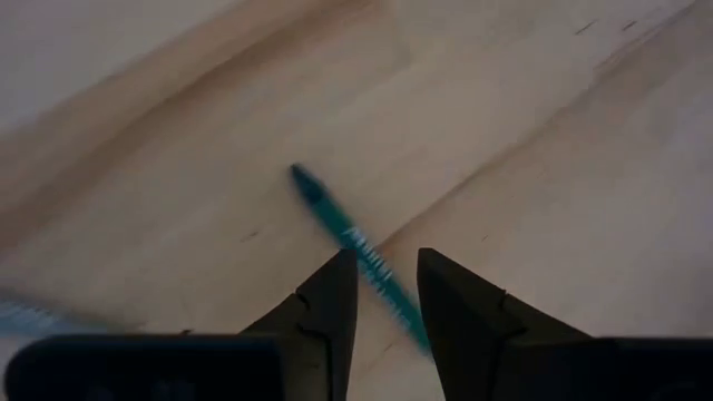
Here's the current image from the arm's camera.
Question: Is the camera closer to point column 427, row 314 than to point column 286, row 95? (yes/no)
Answer: yes

Question: Find the distance between point column 427, row 314 and point column 301, row 261.
Answer: 5.0 cm

Question: From the camera, how far is point column 384, row 260?
Answer: 13.4 cm

Question: Which is farther from the spot the photo was taken from, point column 188, row 275 or point column 530, row 65?
Answer: point column 530, row 65

Question: please estimate depth for point column 252, row 135
Answer: 11.8 cm

Question: Depth to point column 301, row 261, please.
Answer: 12.5 cm

